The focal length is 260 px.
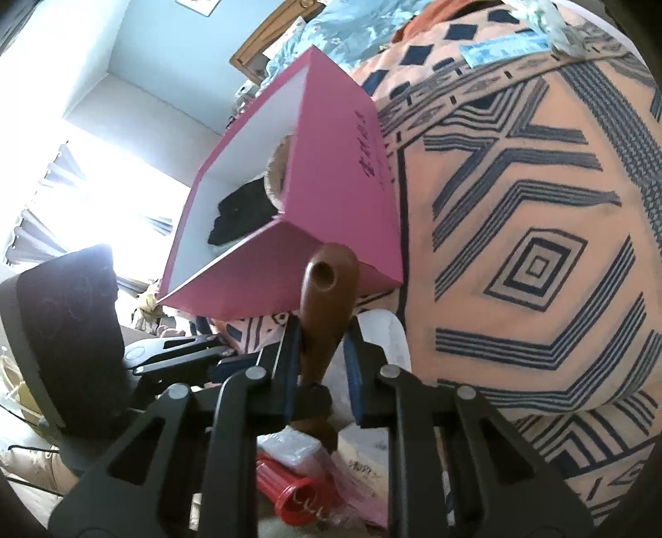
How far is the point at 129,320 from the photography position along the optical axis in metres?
1.846

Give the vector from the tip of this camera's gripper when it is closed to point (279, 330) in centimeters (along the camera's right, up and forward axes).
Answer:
(-4.7, -4.1, 14.0)

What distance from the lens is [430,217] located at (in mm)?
180

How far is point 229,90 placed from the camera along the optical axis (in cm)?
202.0

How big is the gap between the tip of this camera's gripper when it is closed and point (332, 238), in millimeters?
49

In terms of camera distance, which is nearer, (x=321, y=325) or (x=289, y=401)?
(x=289, y=401)

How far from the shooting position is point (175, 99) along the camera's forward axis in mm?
2090

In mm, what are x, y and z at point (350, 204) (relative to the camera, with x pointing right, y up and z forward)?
(19, 35, 159)

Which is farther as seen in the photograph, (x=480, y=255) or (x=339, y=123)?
(x=339, y=123)

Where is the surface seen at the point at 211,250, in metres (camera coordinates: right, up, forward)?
(-0.176, 0.015, 0.384)

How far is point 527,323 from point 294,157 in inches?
6.47

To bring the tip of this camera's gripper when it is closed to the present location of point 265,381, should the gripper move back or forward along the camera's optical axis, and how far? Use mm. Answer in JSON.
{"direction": "back", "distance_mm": 55}

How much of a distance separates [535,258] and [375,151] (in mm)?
166

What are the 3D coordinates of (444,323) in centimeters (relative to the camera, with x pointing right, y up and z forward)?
(8.0, -4.2, 14.7)

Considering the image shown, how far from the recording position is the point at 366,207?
0.172m

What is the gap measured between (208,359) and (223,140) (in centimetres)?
33.1

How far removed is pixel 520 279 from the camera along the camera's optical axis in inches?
4.63

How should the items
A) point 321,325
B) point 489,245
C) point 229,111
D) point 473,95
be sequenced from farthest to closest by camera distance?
point 229,111 → point 473,95 → point 489,245 → point 321,325

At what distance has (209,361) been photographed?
14.2 centimetres

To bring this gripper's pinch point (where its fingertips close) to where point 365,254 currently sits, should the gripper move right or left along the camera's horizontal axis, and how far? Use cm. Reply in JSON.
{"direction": "right", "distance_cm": 2.6}

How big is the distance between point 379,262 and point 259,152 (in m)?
0.300

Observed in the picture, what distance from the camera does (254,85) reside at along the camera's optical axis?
1916 mm

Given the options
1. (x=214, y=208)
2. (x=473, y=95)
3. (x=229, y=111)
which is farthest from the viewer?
(x=229, y=111)

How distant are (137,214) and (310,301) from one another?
108.30 inches

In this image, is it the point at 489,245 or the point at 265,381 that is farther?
the point at 489,245

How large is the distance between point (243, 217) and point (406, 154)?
9.76 inches

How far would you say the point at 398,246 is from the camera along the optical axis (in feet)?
0.632
